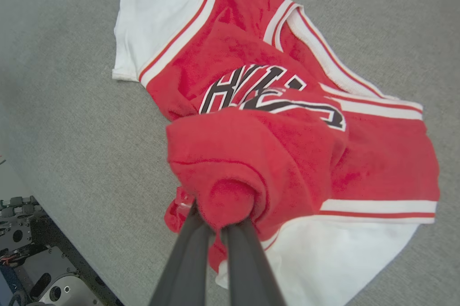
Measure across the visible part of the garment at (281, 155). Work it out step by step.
Physical span ≈ 34.3 cm
Edge pixels: (117, 18), (397, 252)
Span in the image = √((397 - 117)² + (252 - 18)²) = 365 px
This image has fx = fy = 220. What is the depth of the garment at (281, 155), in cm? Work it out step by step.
Depth = focal length · physical span / span in the image = 220 · 34.3 / 365 = 20.7 cm
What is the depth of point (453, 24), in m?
0.19
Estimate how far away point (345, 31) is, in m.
0.20
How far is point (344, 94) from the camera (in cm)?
18.2
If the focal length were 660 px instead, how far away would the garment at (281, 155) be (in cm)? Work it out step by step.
Depth = focal length · physical span / span in the image = 660 · 34.3 / 365 = 62.0 cm
